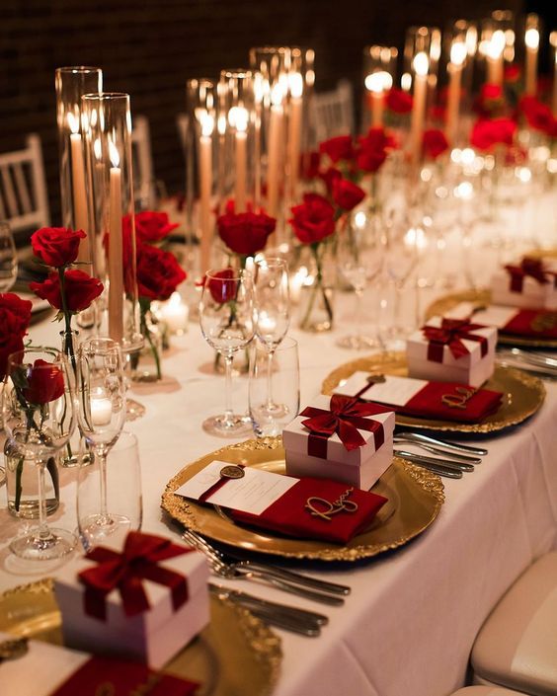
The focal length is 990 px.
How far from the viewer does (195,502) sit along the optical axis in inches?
57.2

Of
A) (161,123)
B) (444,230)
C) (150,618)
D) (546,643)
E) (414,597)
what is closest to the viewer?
(150,618)

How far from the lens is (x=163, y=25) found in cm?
539

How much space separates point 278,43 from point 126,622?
566cm

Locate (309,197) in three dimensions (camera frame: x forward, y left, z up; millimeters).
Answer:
(2201, -69, 333)

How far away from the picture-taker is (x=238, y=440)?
5.69 feet

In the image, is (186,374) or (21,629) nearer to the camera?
(21,629)

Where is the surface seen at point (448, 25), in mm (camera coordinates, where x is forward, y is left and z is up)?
(8109, -1391, 2637)

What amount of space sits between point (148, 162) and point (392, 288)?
194 cm

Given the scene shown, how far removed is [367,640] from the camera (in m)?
1.26

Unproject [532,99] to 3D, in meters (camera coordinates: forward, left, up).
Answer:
(3.77, -0.96, 0.94)

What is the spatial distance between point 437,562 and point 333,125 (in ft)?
13.4

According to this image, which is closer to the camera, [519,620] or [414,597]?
[414,597]

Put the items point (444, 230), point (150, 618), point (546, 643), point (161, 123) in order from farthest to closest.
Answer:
point (161, 123)
point (444, 230)
point (546, 643)
point (150, 618)

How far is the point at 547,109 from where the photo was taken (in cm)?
368

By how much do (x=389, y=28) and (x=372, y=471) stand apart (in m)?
6.42

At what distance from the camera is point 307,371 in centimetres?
207

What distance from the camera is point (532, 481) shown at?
1.79 metres

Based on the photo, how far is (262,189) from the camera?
275cm

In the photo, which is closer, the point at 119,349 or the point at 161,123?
the point at 119,349

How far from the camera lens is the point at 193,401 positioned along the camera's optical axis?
1.92 m

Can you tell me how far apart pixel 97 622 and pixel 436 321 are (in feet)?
3.95

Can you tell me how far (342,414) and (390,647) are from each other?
0.36 meters
